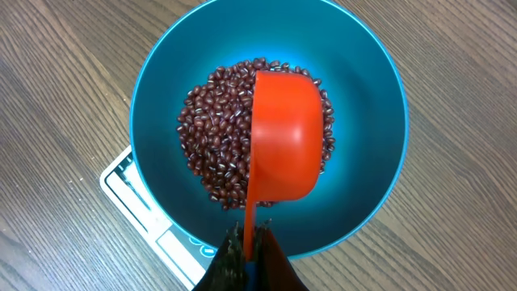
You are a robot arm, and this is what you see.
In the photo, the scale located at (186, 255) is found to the left of the gripper.
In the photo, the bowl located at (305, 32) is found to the right of the gripper.
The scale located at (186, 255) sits 9.0 in from the camera.
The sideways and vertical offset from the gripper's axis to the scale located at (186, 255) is 2.4 in left and 4.4 in down.
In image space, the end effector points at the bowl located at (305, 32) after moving up.
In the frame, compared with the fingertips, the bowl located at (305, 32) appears higher.
